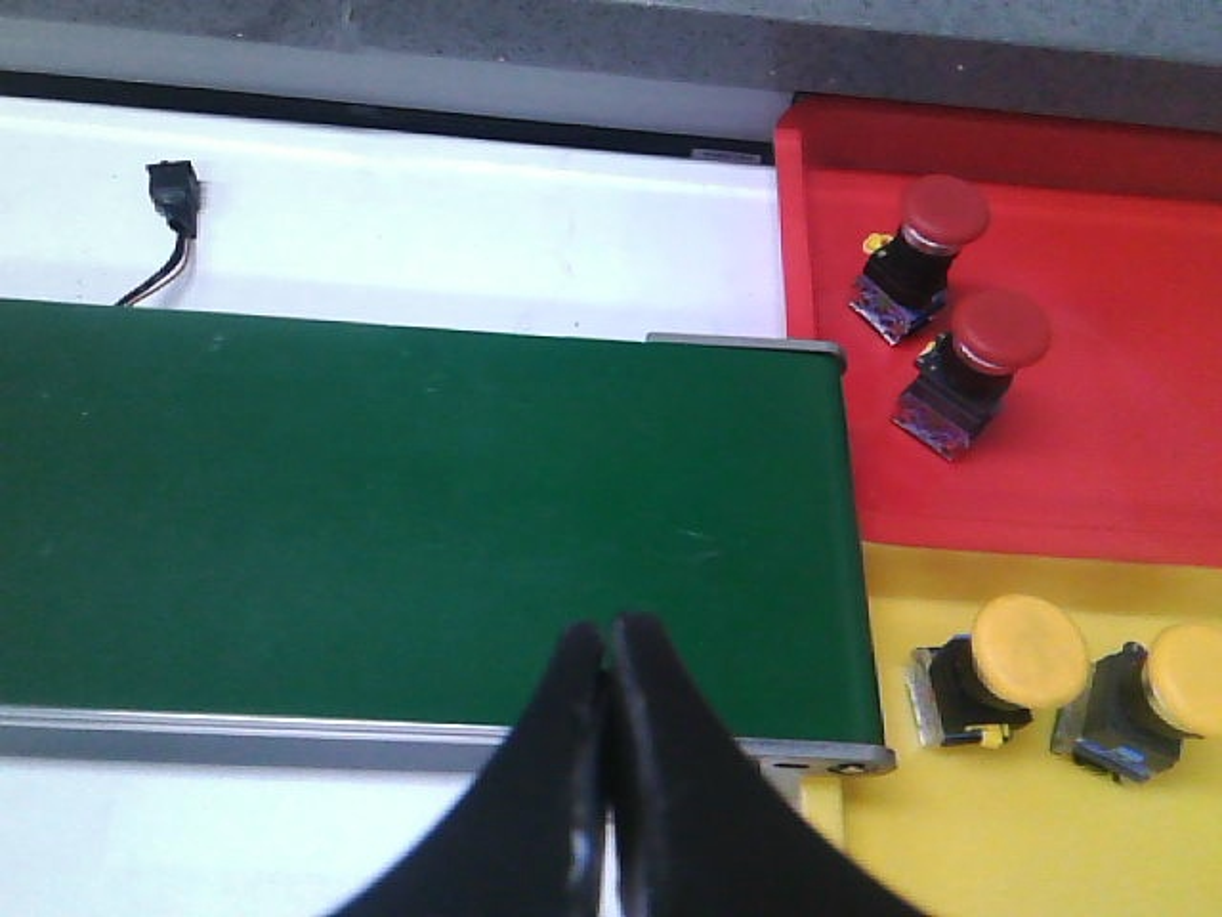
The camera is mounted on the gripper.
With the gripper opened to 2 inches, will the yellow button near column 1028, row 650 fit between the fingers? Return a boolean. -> true
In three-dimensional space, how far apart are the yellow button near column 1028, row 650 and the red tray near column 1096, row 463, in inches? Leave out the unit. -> 6.3
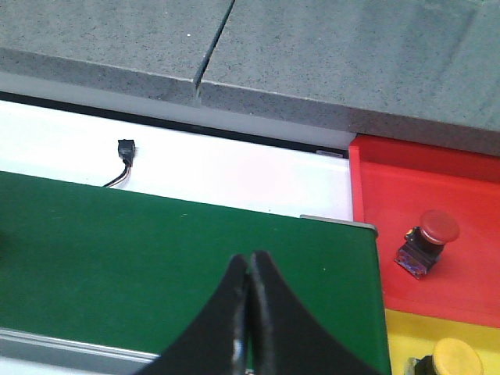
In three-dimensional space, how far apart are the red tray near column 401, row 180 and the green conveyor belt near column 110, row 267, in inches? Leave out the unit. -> 15.4
